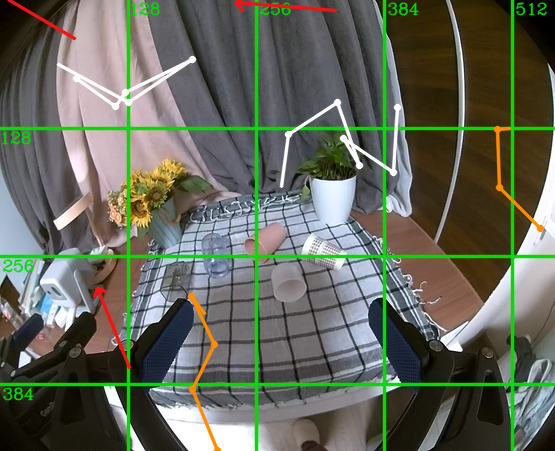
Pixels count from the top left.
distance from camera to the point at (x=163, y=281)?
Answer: about 53.1 centimeters
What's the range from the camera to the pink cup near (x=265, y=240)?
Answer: about 52.9 centimeters
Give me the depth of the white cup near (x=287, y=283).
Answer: about 43.0 centimeters
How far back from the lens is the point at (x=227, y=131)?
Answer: about 59.0 centimeters
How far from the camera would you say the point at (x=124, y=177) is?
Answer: about 57.8 centimeters
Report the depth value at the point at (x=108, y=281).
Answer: about 55.9 centimeters
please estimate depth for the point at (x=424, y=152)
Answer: about 48.2 centimeters
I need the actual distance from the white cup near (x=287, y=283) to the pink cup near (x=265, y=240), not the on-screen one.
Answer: about 14.1 centimeters
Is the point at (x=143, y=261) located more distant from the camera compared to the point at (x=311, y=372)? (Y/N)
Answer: Y
